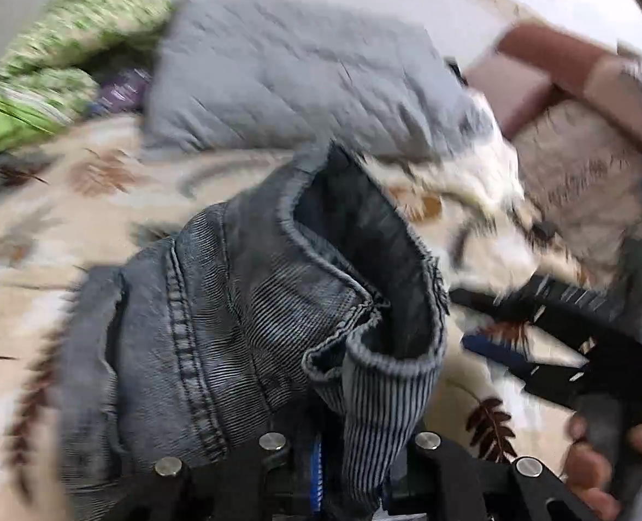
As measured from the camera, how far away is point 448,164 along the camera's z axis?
0.605 metres

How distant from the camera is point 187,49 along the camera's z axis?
0.477m

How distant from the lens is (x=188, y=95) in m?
0.460

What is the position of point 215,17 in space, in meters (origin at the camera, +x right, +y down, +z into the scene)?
(-0.207, -0.466, 0.492)

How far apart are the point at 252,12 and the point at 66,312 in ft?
1.965

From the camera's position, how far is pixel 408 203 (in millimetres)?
539

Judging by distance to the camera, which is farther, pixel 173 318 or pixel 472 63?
pixel 472 63

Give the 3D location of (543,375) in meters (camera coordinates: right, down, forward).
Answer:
(0.163, 0.082, 0.196)

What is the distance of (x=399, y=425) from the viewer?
0.069m

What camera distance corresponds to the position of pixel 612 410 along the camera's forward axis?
0.377ft

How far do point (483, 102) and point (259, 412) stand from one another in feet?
2.622

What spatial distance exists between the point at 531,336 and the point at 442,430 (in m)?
0.207

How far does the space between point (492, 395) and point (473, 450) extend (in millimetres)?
69

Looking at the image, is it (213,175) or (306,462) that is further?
(213,175)

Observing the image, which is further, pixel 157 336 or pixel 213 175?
pixel 213 175

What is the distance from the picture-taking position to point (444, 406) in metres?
0.256

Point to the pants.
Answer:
[247, 309]

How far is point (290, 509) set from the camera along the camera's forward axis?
0.062 m
